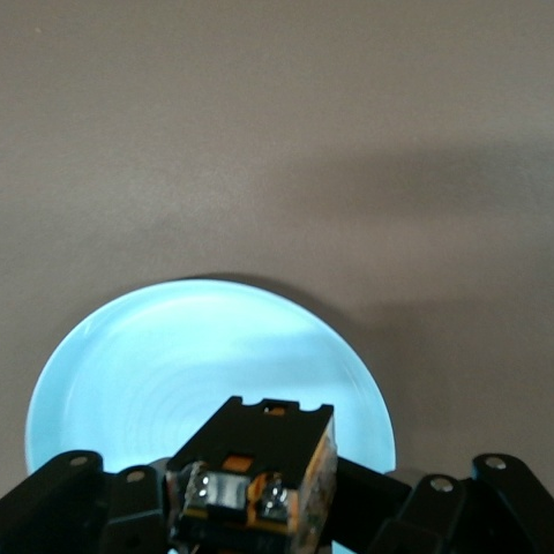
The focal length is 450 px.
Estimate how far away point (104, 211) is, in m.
0.217
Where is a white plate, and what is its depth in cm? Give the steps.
Position in the image: (147, 368)
Endpoints: (40, 375), (369, 375)
Apparent span = 369 − 40 = 329 px
Actual span ≈ 15.8 cm
Distance from the camera = focal length × actual span ÷ apparent span = 450 × 15.8 ÷ 329 = 21.6 cm
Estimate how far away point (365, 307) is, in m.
0.222
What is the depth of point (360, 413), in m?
0.217
